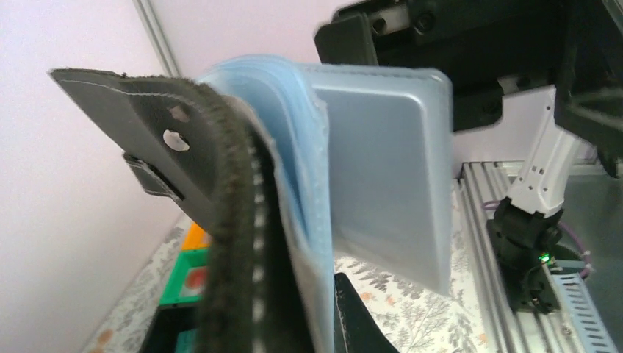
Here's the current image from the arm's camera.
> The point at (102,245) is less than 2000 mm from camera, true?
A: No
B: Yes
B
> Can you tell if the point at (108,43) is closer to the camera than the point at (493,290)?
A: No
B: Yes
A
> how far away is the point at (167,207) from the camera in this shot
A: 815 mm
B: 466 mm
A
> What depth would a depth sensor at the camera report for the point at (80,212)?
A: 977 mm
B: 356 mm
C: 215 mm
D: 590 mm
D
> Depth reading at the point at (100,203)?
A: 1477 mm
B: 964 mm
C: 629 mm
C
